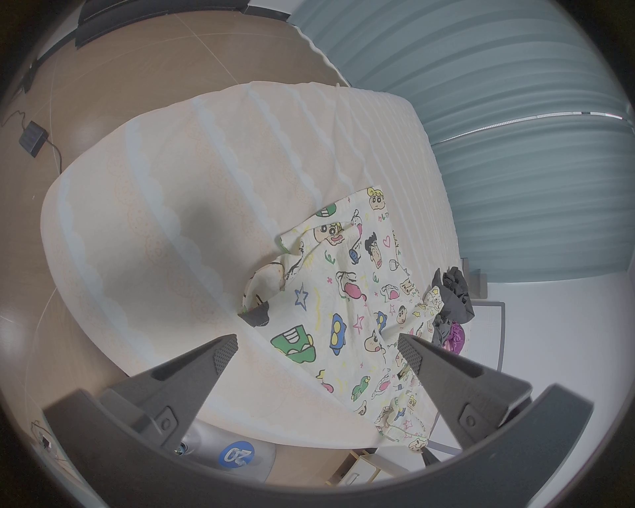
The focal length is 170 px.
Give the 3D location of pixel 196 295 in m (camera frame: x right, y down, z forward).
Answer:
(-0.096, 0.033, 0.117)

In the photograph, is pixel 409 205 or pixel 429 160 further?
pixel 429 160

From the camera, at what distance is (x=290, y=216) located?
0.184 m

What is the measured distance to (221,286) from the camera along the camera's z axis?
132mm

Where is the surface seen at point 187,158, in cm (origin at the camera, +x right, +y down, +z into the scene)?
(-11.4, -8.3, 11.6)

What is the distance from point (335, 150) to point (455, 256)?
47.11 inches

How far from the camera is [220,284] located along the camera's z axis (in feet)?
0.432

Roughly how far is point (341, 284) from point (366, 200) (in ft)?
0.503

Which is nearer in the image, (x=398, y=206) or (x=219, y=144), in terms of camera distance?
(x=219, y=144)

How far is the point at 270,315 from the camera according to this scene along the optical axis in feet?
0.440

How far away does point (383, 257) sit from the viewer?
1.004 ft

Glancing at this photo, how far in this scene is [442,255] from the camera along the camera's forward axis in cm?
66.8

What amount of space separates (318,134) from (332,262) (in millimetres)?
190

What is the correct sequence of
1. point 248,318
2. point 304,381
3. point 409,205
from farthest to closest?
point 409,205
point 304,381
point 248,318

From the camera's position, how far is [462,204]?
3.842ft

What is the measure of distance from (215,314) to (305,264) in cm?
9.5

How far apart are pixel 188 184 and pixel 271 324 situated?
0.139 meters

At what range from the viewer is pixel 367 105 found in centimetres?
35.6

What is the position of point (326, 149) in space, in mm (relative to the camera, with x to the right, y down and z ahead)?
(14, -156, 232)

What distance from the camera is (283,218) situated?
0.178m

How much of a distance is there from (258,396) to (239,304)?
0.324 feet

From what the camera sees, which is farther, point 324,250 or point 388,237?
point 388,237

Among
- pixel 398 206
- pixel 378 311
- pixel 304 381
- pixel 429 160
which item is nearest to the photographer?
pixel 304 381
